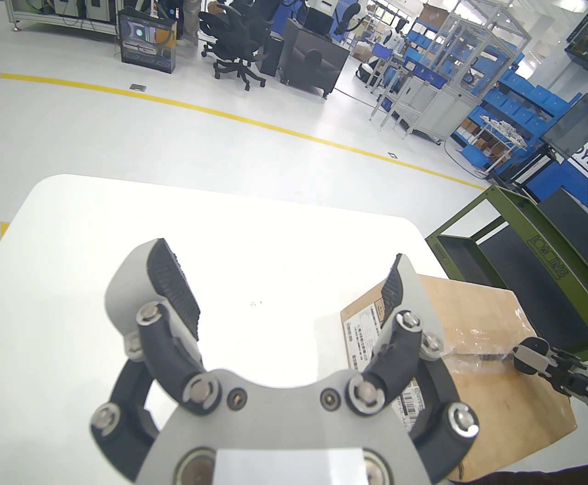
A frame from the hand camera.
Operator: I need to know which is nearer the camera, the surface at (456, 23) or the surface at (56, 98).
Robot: The surface at (56, 98)
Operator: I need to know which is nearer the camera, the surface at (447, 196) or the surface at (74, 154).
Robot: The surface at (74, 154)
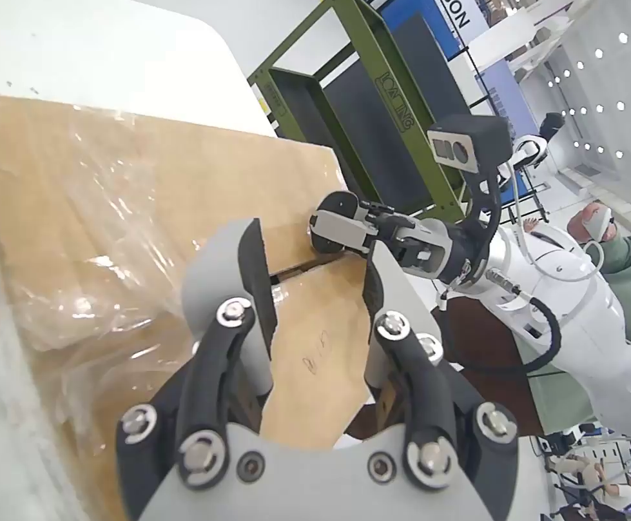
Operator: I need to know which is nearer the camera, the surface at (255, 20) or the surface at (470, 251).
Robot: The surface at (470, 251)
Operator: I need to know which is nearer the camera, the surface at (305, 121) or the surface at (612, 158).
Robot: The surface at (305, 121)
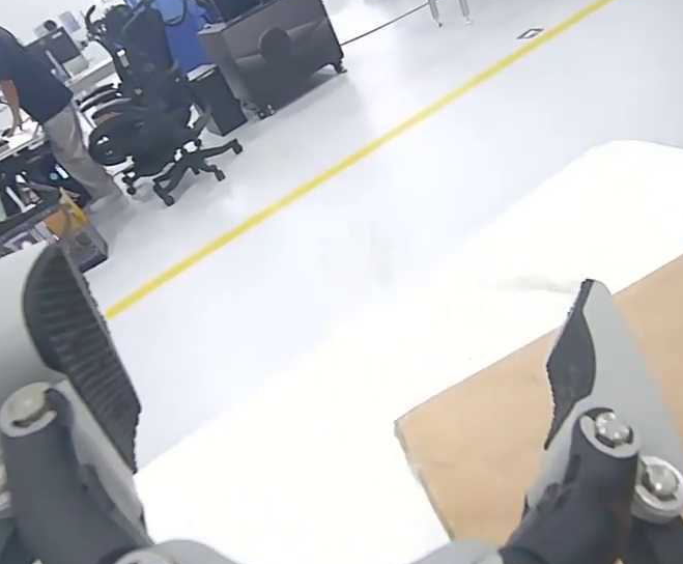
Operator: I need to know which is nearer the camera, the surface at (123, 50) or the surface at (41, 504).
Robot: The surface at (41, 504)
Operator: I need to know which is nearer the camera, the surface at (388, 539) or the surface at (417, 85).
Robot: The surface at (388, 539)
